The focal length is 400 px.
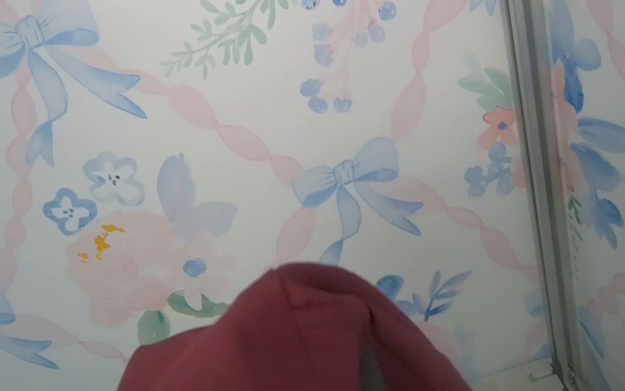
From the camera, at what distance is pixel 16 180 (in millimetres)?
531

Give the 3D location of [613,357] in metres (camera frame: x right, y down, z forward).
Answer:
(0.389, 0.193, 0.512)

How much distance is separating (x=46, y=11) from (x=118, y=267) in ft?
1.02

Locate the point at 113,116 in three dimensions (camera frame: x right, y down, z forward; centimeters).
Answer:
(-23.4, -9.2, 49.4)

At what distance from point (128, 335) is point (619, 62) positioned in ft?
2.24

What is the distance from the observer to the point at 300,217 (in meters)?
0.55

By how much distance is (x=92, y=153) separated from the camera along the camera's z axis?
0.52 m

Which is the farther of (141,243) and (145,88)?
(141,243)

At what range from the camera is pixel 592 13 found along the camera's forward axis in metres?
0.32

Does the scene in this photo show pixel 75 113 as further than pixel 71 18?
Yes

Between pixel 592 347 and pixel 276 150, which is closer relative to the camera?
pixel 276 150

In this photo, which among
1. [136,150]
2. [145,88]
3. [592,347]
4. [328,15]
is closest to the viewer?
[328,15]

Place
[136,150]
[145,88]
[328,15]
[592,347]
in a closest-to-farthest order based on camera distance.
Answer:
1. [328,15]
2. [145,88]
3. [136,150]
4. [592,347]

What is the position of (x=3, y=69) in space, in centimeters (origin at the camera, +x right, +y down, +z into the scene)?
(-34.4, -13.6, 47.1)

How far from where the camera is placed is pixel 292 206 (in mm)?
546

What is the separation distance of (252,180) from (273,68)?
0.460 ft

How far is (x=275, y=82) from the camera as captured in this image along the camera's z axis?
0.47 metres

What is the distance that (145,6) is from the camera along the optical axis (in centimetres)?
43.8

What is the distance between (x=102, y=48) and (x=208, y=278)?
30.9cm

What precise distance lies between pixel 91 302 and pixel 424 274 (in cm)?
46.7

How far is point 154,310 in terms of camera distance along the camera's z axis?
24.35 inches

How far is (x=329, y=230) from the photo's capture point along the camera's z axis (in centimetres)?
56.3

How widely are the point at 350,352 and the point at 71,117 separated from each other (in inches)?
20.13
